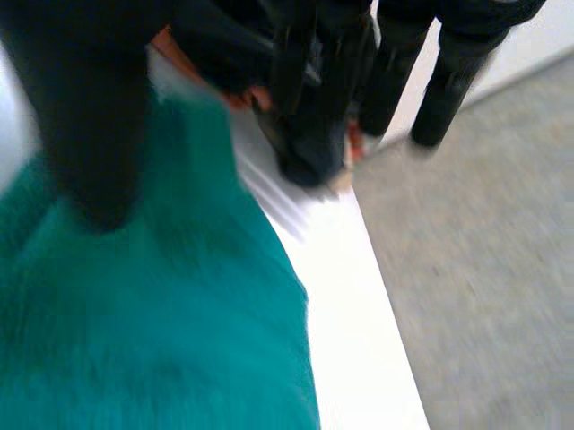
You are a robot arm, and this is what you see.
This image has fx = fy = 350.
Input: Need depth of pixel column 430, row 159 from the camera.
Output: 798mm.
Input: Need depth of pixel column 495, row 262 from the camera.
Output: 612mm.
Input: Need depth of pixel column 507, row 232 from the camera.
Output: 627mm.
